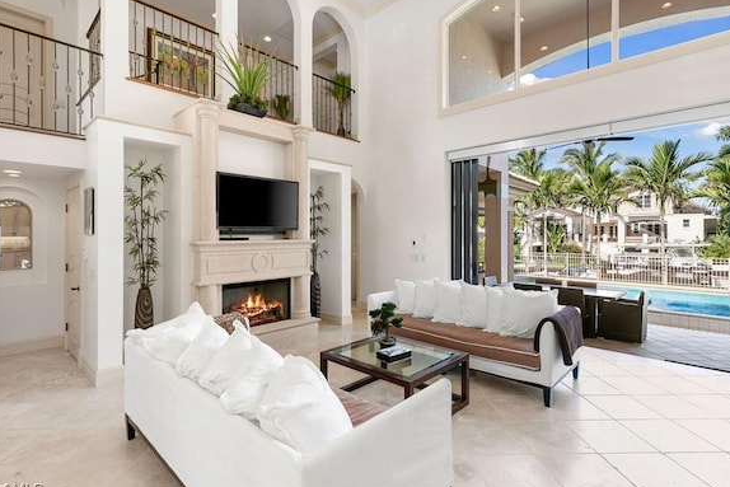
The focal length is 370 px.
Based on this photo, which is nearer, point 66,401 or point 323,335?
point 66,401

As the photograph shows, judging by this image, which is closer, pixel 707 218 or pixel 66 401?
pixel 66 401

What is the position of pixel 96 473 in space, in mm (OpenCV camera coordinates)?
(-1587, 1354, 2225)

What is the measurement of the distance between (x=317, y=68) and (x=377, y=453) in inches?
358

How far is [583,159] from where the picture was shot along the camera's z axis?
11.0 meters

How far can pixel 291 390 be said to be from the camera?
1.47 meters

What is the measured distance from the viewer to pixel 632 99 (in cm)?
423

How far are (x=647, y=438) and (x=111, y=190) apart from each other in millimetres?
4934

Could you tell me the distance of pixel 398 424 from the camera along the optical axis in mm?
1536

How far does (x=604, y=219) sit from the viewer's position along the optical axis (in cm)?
1080

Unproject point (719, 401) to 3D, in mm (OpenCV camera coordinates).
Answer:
(3039, 1349, 3261)

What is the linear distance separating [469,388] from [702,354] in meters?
3.34

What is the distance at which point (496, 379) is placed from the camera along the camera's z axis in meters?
3.71

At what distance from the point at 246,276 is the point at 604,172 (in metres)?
10.4

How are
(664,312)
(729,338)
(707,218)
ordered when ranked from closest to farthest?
(729,338) → (664,312) → (707,218)

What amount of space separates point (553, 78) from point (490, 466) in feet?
15.3

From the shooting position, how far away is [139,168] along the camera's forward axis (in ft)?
13.8

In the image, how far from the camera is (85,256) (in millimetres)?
3912

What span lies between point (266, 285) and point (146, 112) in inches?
104

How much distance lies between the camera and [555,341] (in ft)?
10.4

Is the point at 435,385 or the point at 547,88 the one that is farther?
the point at 547,88

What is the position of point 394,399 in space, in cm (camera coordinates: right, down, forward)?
(26, 135, 326)

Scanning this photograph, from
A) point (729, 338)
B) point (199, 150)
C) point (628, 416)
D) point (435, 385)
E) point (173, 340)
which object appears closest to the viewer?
point (435, 385)
